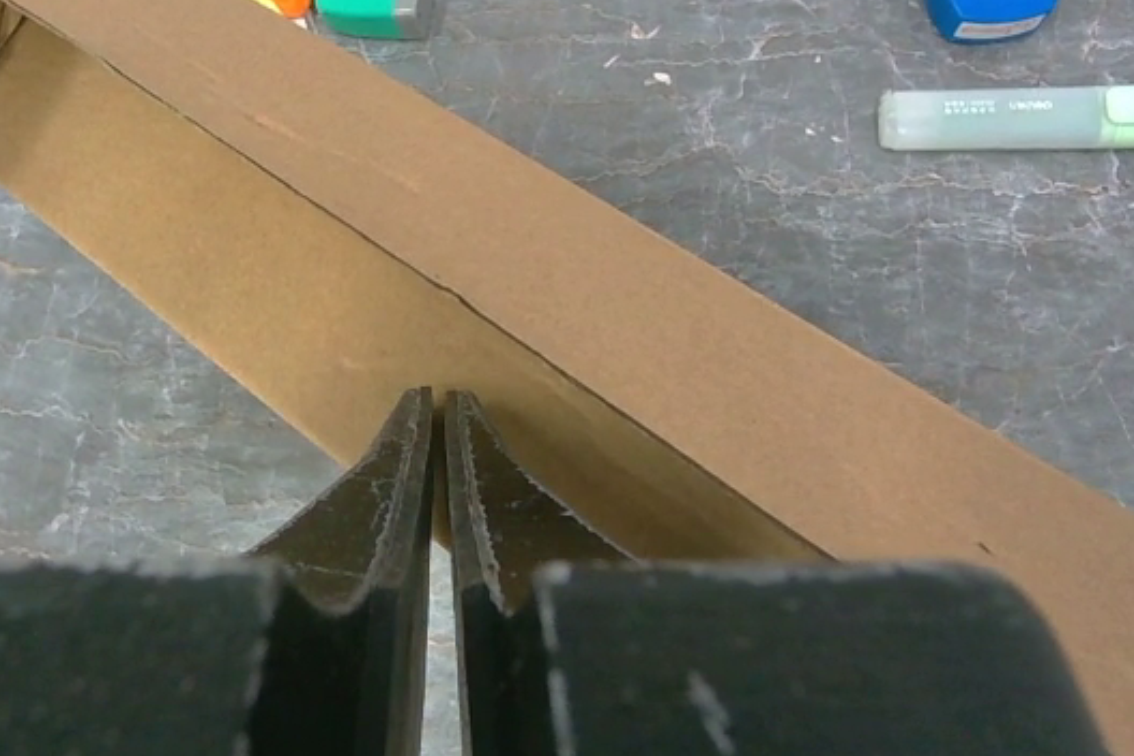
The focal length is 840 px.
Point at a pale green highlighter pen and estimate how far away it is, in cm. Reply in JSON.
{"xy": [986, 119], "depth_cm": 31.0}
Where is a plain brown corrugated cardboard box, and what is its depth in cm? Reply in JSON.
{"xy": [376, 297], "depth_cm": 16.2}
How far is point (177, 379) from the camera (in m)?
0.365
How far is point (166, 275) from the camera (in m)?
0.176
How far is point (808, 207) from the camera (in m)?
0.328
